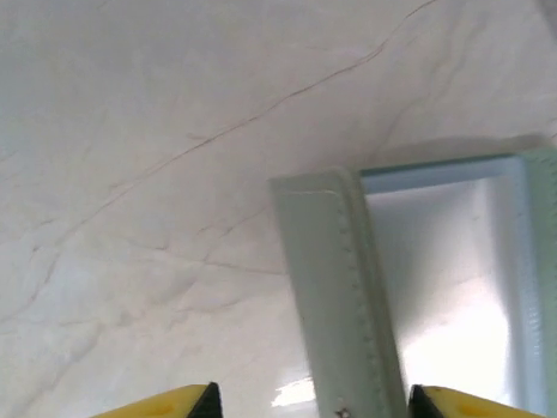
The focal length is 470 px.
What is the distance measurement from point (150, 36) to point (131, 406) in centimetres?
11.6

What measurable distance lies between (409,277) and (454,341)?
2.6cm

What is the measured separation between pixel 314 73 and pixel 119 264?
3.64 inches

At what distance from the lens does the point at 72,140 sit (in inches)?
6.47

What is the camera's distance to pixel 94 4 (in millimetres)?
156

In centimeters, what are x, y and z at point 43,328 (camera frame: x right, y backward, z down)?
(-8.7, -17.8, 4.5)

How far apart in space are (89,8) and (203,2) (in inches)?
1.50

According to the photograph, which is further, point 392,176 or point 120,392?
point 120,392

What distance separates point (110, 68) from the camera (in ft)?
0.518

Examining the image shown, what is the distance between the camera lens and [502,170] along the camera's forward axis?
135 mm

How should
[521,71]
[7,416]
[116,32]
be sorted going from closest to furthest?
[521,71]
[116,32]
[7,416]

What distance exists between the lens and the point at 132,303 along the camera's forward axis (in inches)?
6.61

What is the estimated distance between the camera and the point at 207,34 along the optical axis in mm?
149

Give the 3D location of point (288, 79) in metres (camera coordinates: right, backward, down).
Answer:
(0.003, -0.145, -0.039)

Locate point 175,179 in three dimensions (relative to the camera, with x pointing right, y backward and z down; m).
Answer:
(-0.033, -0.158, -0.010)

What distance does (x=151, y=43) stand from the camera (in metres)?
0.154

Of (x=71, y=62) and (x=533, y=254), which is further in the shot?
(x=71, y=62)

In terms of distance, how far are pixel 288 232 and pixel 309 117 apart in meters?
0.036

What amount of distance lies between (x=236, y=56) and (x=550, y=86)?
0.303 feet

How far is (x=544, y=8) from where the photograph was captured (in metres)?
0.127

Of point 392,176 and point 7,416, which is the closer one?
point 392,176

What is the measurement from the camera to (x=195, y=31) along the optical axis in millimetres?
150

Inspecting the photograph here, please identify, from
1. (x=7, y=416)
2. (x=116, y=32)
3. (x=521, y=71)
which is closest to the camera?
(x=521, y=71)
